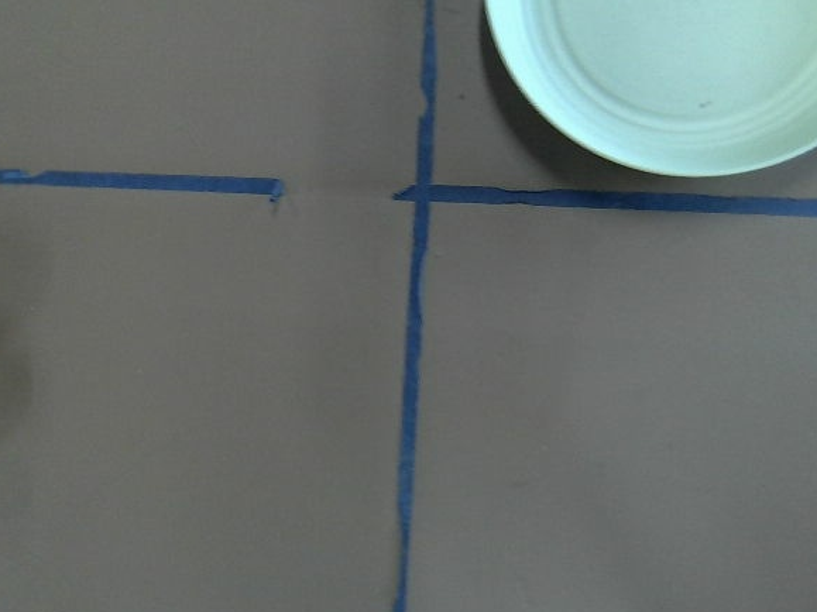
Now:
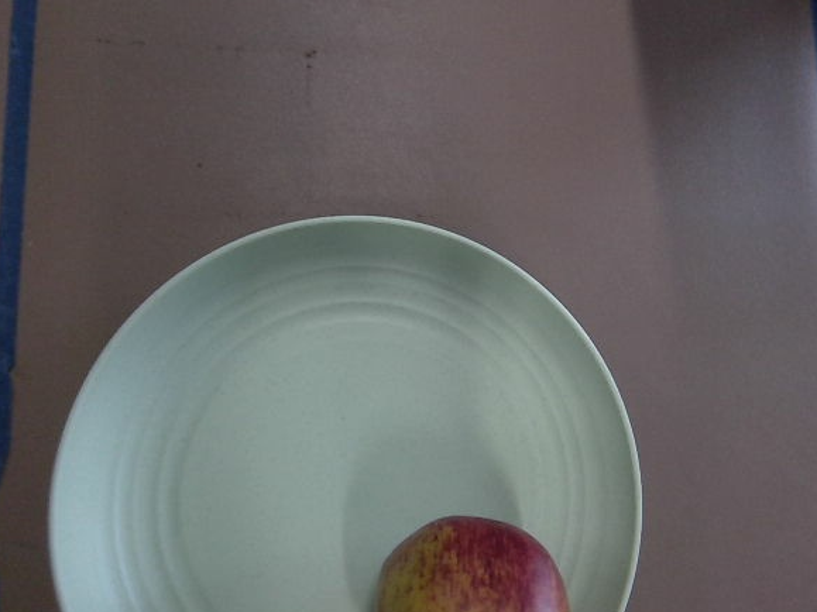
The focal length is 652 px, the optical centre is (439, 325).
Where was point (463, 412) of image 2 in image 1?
out of view
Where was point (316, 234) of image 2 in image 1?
out of view
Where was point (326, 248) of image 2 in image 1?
out of view
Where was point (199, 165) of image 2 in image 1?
out of view
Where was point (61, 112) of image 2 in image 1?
out of view
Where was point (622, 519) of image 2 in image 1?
out of view
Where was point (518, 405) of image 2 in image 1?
out of view
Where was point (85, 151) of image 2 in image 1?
out of view
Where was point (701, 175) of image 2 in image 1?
out of view
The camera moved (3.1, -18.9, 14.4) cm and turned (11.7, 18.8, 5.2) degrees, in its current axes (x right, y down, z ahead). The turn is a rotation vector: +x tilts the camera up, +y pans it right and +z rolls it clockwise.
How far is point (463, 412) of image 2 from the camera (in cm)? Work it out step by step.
In image 1: out of view, so can't triangulate
Estimated depth ≈ 28.7 cm
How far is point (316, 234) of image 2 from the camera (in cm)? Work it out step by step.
In image 1: out of view, so can't triangulate
Estimated depth ≈ 26.7 cm
